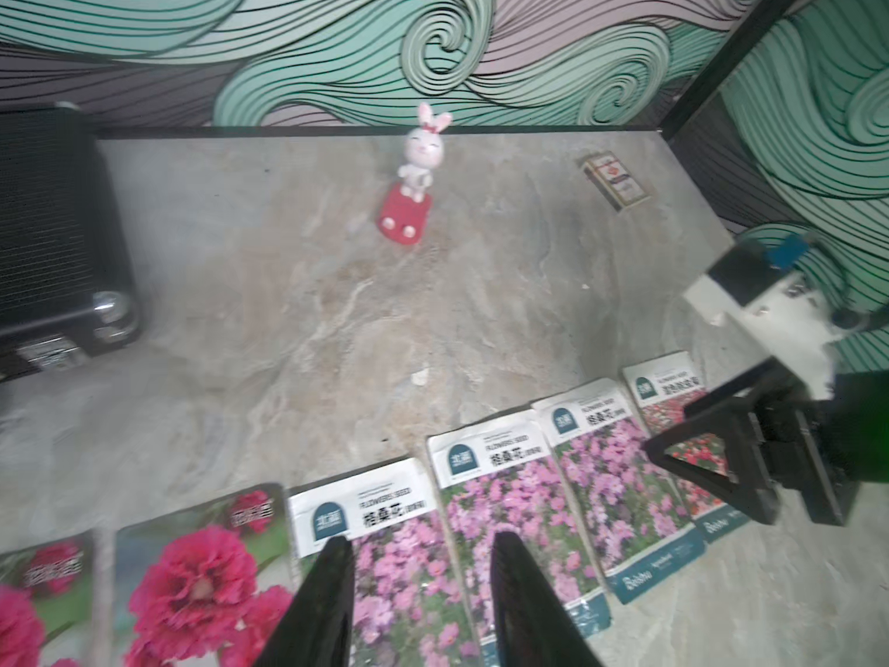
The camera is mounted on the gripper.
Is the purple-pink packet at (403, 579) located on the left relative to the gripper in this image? yes
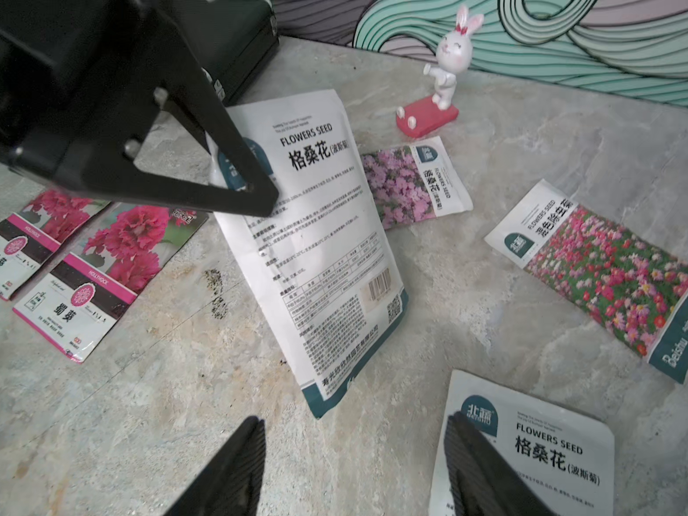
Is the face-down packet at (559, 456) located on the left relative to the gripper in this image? no
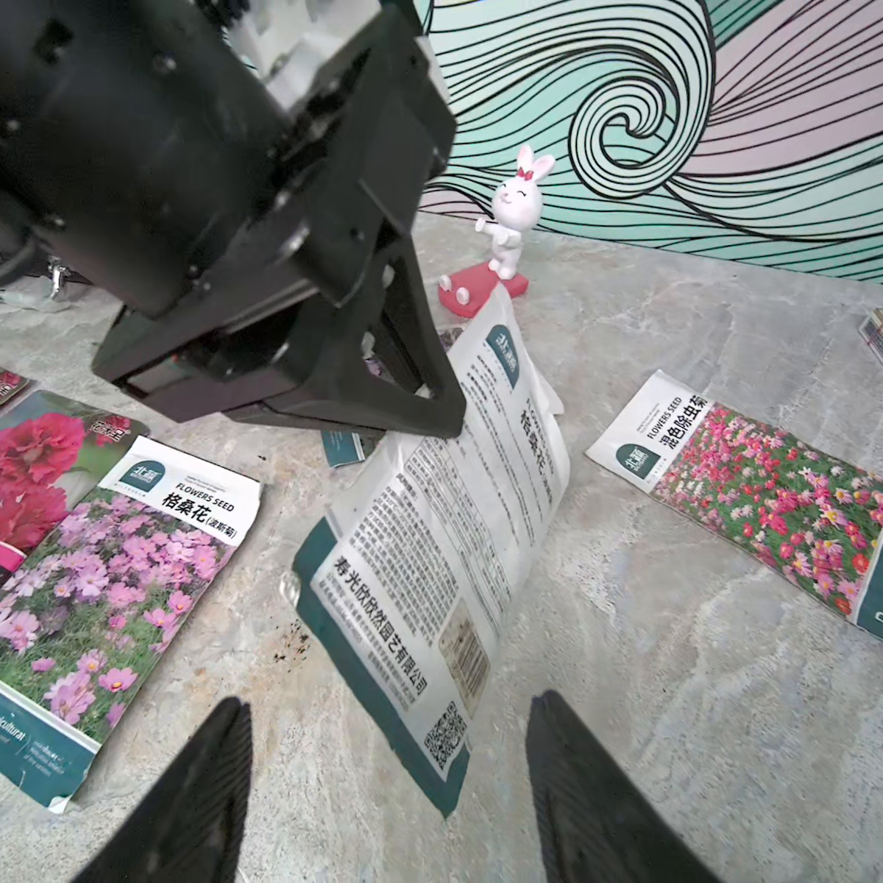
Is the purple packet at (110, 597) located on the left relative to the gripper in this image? yes
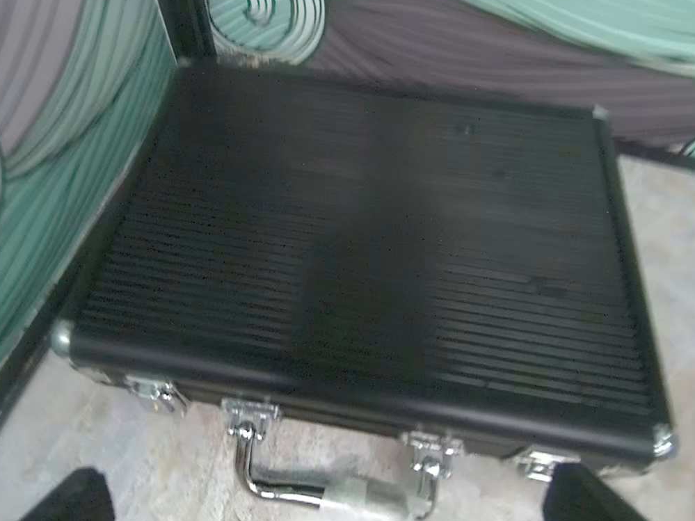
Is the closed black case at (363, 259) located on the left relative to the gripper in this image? no
